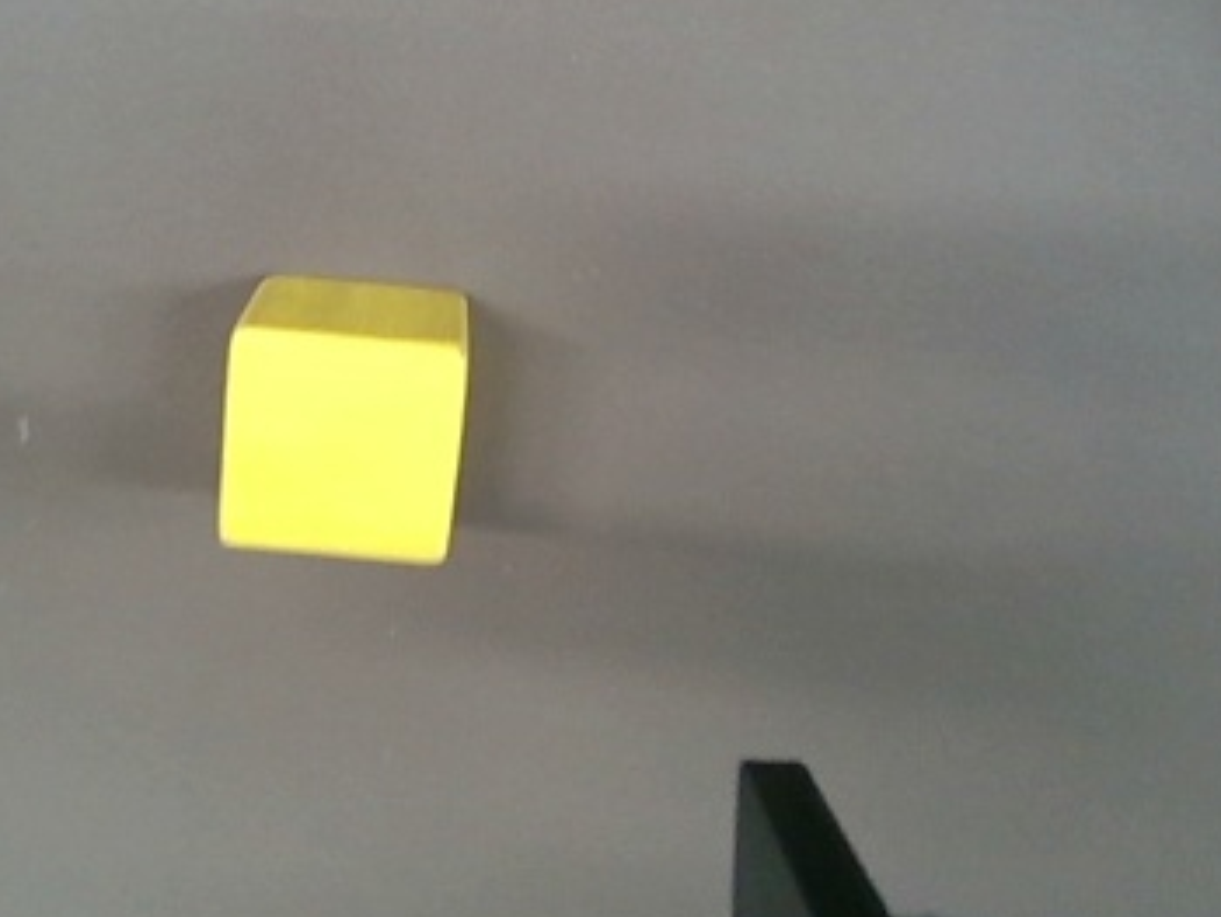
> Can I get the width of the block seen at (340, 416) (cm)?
5.1 centimetres wide.
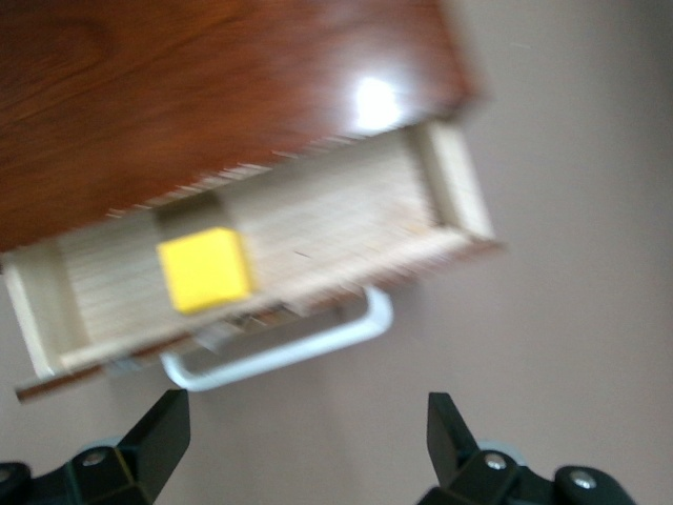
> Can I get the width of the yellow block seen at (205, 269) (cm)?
5.9 centimetres wide.
